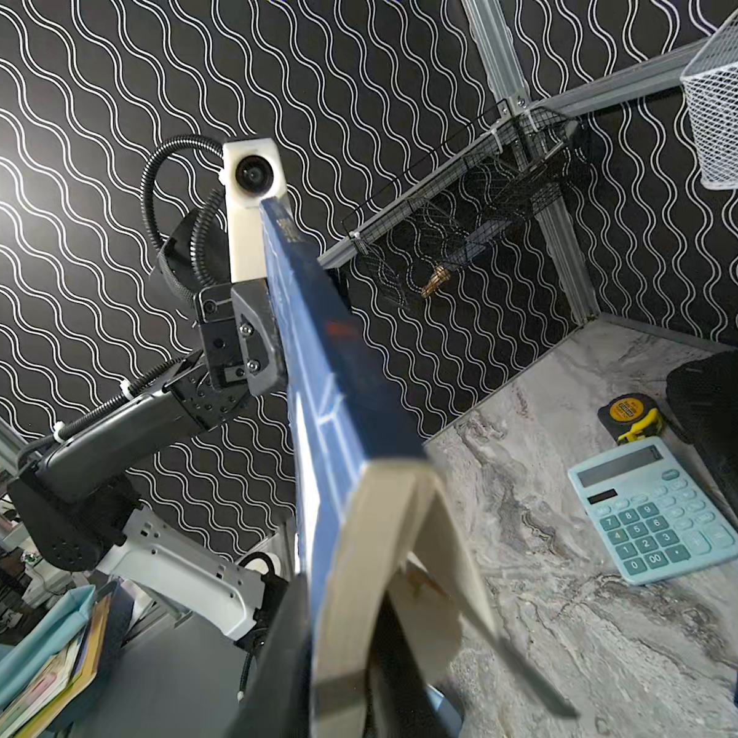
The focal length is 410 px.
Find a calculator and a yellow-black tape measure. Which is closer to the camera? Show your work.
Calculator: pixel (666, 534), depth ≈ 46.7 cm
Yellow-black tape measure: pixel (630, 416), depth ≈ 59.2 cm
Compare the depths: 46.7 < 59.2
Closer to the camera: calculator
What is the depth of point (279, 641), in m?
0.073
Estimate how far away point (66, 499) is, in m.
0.413
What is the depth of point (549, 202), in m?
0.797
